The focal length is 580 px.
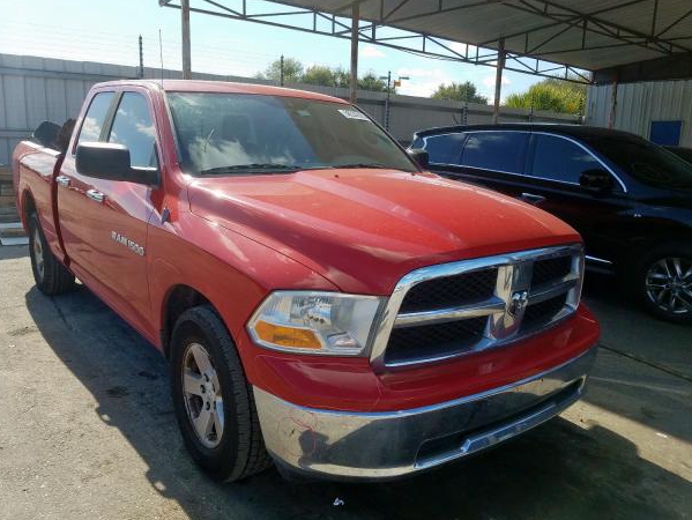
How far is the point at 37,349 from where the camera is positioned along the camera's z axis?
13.6 feet

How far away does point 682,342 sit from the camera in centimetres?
480

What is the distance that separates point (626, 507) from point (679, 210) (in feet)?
11.2

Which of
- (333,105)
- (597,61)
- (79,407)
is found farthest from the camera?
(597,61)

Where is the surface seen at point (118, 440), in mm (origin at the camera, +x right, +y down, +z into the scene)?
(-1187, 943, 2980)

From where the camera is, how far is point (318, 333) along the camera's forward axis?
2058 millimetres

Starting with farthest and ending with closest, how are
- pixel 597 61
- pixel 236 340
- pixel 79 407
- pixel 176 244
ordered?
1. pixel 597 61
2. pixel 79 407
3. pixel 176 244
4. pixel 236 340

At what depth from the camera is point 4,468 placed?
2.70 m

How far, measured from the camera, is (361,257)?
2.08m

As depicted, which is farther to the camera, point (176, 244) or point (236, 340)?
point (176, 244)

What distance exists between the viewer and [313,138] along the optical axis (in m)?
3.53

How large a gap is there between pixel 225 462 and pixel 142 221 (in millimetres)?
1340

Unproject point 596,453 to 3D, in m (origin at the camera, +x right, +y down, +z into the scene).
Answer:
(1.31, 1.01, 3.02)

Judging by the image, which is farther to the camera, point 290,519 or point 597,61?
point 597,61

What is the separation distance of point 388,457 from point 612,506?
4.20ft

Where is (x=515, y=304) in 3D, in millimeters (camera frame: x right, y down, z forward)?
(692, 181, 2352)

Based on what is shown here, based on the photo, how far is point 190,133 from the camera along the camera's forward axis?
3131mm

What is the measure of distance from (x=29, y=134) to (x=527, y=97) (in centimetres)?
2775

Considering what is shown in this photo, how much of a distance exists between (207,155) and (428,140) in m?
4.93

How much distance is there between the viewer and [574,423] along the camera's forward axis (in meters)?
3.32

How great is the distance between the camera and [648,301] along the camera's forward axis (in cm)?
538

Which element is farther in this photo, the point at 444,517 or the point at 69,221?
the point at 69,221

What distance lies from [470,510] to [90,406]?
221 cm
